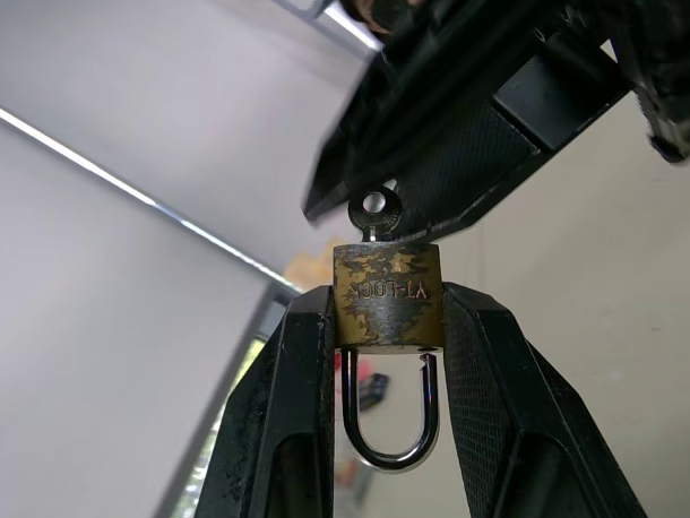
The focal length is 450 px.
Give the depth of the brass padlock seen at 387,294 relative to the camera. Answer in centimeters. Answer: Approximately 9.5 cm
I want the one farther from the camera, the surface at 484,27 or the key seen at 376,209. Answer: The key seen at 376,209
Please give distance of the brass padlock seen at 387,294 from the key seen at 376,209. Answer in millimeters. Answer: Approximately 25 mm
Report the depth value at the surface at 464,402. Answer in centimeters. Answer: Approximately 8.0 cm
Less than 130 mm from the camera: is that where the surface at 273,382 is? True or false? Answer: True
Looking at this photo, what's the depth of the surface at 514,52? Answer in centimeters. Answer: Approximately 8.5 cm
